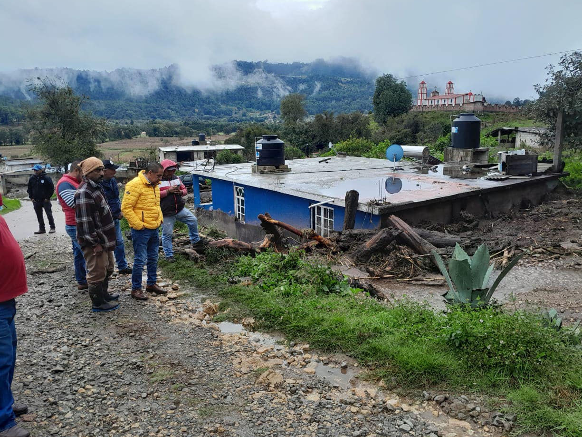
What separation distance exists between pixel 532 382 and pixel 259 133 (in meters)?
54.9

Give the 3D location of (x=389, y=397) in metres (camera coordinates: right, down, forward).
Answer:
(0.80, 1.45, 3.57)

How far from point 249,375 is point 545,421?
91.9 inches

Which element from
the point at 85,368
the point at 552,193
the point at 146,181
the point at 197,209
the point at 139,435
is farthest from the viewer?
the point at 197,209

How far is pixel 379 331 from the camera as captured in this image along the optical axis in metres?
4.50

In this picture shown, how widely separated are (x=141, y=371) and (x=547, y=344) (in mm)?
3561

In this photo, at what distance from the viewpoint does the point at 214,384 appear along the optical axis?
3.79 meters

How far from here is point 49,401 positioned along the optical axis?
3.59 meters

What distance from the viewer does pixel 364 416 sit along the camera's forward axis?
3331mm

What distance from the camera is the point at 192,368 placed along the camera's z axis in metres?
4.06

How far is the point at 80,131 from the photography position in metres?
41.4

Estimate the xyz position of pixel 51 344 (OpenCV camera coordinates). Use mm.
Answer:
(-2529, 1324, 4668)

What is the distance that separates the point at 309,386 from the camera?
3.76m

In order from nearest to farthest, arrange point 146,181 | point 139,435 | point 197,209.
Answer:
point 139,435 → point 146,181 → point 197,209

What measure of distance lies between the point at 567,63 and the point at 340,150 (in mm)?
19511

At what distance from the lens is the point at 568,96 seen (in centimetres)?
1430

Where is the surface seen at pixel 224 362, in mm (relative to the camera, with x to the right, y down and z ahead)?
(-634, 1367, 4208)

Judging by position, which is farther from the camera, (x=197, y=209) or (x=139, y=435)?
(x=197, y=209)

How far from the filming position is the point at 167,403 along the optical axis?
351cm

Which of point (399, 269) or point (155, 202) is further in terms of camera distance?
point (399, 269)

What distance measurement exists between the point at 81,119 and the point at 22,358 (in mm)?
42232

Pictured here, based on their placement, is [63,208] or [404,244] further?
[404,244]

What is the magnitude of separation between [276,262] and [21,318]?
3.46 m
